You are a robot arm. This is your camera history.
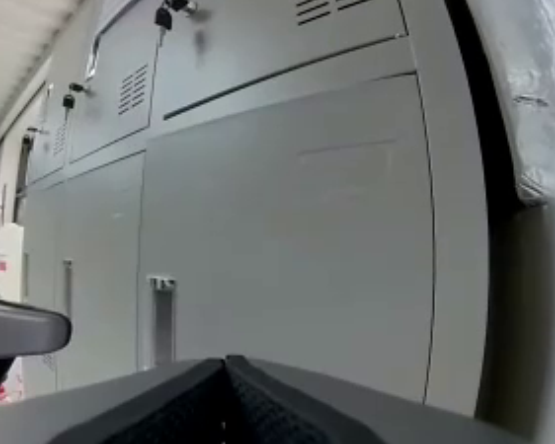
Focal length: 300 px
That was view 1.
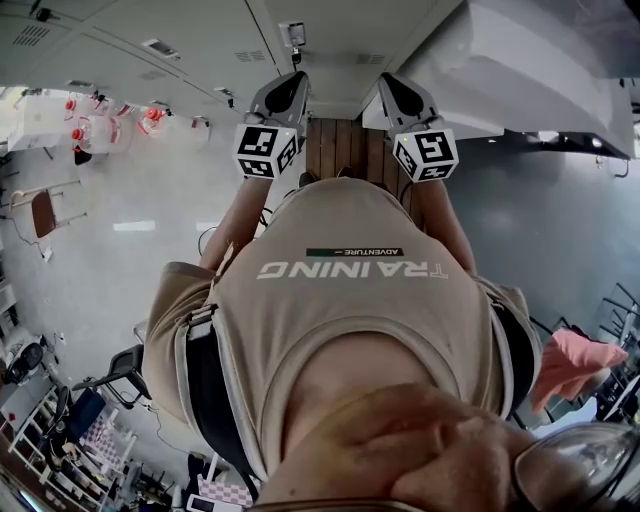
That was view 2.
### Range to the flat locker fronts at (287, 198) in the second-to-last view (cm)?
22.3 cm

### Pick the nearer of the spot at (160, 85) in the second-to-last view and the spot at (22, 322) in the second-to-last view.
the spot at (22, 322) in the second-to-last view

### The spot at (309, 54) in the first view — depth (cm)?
22.0 cm

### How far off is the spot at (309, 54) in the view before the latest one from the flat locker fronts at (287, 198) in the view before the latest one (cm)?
11.7 cm

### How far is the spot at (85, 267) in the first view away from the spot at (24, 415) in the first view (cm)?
41.0 cm

